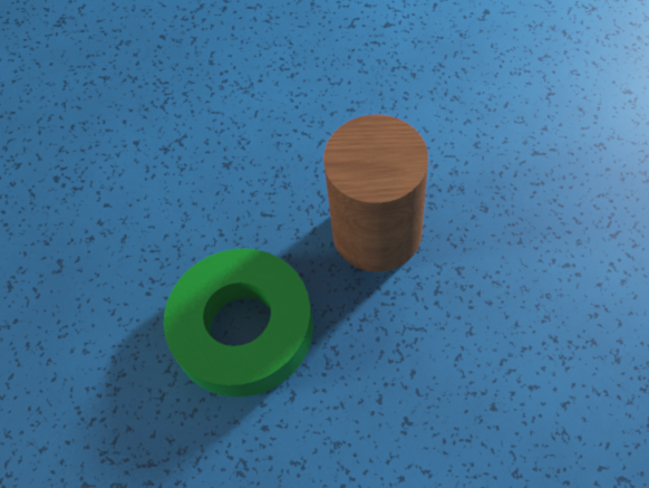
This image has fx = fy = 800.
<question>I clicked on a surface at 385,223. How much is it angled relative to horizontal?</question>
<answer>90°</answer>
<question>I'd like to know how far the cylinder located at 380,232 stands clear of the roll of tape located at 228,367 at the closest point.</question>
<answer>27 mm</answer>
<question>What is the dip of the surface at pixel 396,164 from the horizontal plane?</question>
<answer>0°</answer>
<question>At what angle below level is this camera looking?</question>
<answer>63°</answer>
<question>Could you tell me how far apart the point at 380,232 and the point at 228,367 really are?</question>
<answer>93 mm</answer>
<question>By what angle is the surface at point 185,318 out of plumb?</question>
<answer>90°</answer>
